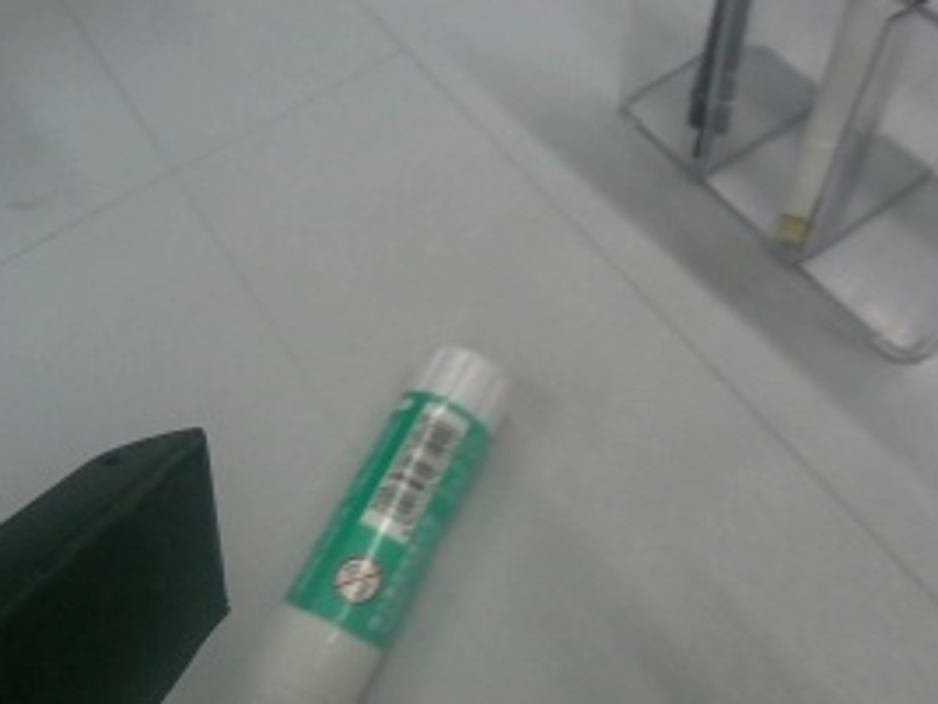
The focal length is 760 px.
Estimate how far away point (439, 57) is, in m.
0.269
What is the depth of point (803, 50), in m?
0.168
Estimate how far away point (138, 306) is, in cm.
23.1
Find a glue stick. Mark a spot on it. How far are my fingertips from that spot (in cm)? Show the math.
Where the fingertips would meet: at (583, 467), depth ≈ 11.2 cm
Glue stick: at (379, 544), depth ≈ 16.6 cm
Forward = object depth - fingertip depth = 16.6 - 11.2 = 5.4 cm
Right of the fingertips ≈ -4.0 cm
Down from the fingertips ≈ 2.1 cm
Straight-line distance = √(forward² + right² + down²) = √(5.4² + (-4.0)² + 2.1²) = 7.0 cm
